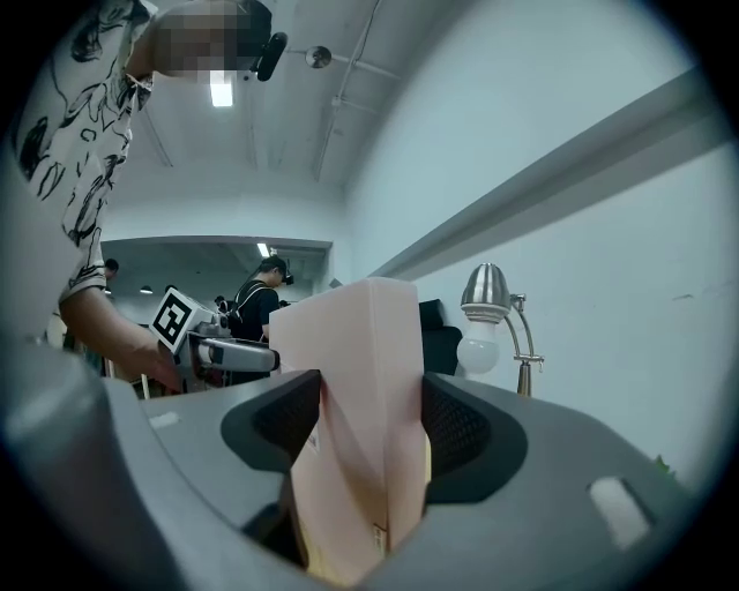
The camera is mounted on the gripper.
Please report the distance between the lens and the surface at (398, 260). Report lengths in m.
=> 1.22 m
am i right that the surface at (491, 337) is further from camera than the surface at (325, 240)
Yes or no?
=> no
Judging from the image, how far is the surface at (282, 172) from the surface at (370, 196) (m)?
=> 1.57 m
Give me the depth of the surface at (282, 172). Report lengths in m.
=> 2.06 m
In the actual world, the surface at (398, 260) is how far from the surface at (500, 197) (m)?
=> 0.76 m
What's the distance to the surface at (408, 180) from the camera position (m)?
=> 0.99 m
